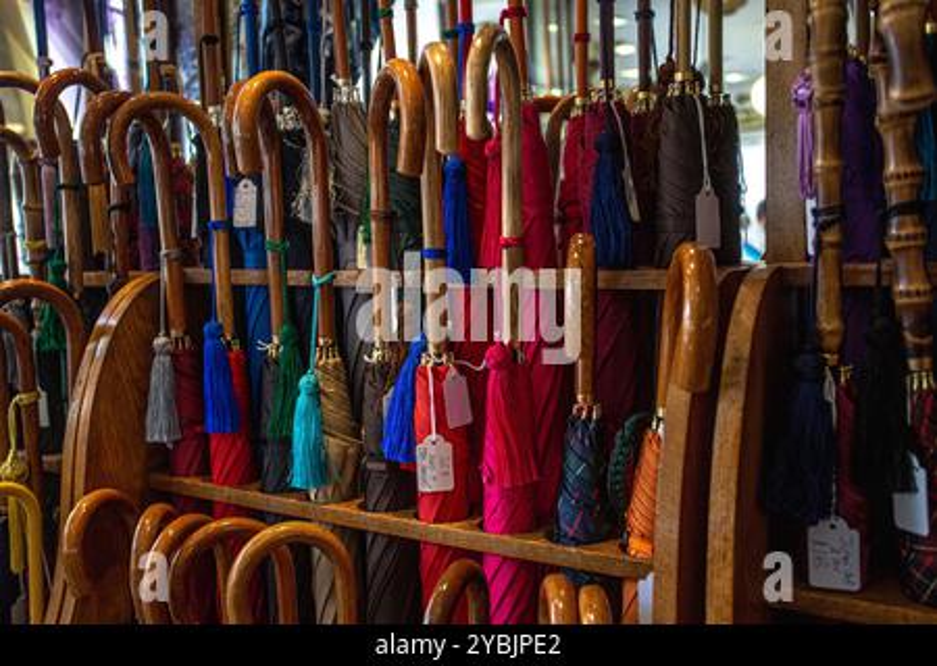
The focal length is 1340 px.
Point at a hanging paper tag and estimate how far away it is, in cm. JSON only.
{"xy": [913, 504], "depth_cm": 114.2}
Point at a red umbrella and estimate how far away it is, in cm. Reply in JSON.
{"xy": [504, 354], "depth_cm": 128.9}
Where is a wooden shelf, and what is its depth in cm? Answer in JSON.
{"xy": [413, 529], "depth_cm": 136.1}
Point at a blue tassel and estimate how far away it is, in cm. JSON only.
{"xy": [611, 205], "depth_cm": 129.8}
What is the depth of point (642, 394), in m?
1.366
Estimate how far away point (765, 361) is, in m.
1.179
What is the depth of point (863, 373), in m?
1.163
